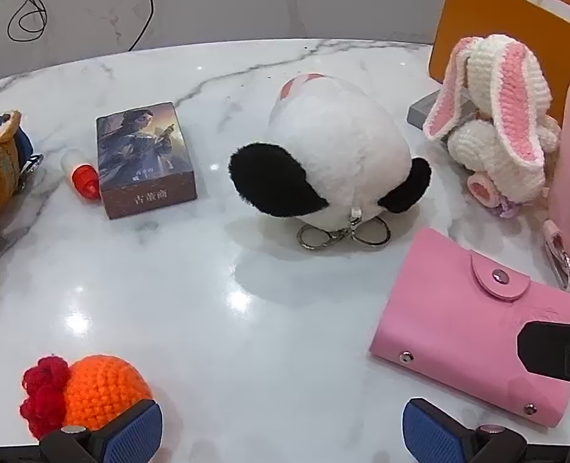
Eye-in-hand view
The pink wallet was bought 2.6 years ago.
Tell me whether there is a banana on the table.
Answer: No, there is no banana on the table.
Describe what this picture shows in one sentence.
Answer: A gripper is over a white marble-patterned surface holding plush and crocheted toys, a small illustrated box, a red-and-white bottle-like item and a pink snap wallet.
Please determine how far apart the point at (x=145, y=159) and the pink snap wallet at (x=466, y=325) are. No need to be exact.
Answer: 205 mm
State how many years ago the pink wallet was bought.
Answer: The pink wallet was bought 2.6 years ago.
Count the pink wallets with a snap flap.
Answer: There is one pink wallet with a snap flap.
